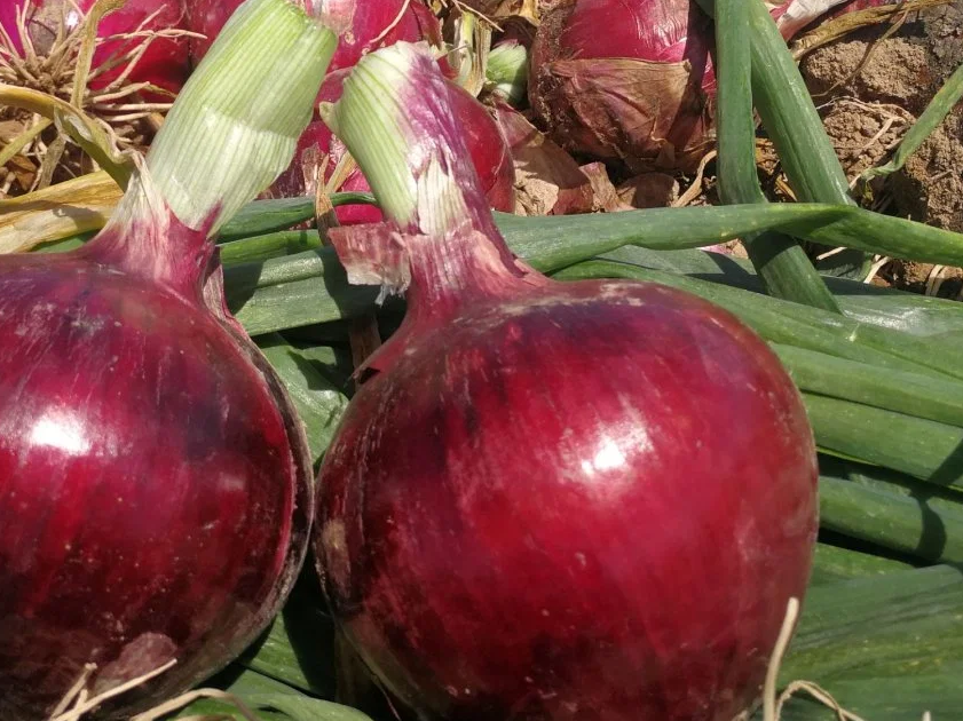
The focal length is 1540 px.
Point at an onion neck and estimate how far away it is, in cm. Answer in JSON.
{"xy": [219, 139], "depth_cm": 34.0}
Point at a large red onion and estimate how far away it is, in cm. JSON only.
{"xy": [552, 476], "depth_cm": 27.4}
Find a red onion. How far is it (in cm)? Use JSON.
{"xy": [62, 435], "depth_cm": 27.9}
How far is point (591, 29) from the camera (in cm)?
49.5
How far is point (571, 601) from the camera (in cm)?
27.2
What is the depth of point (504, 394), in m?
0.28
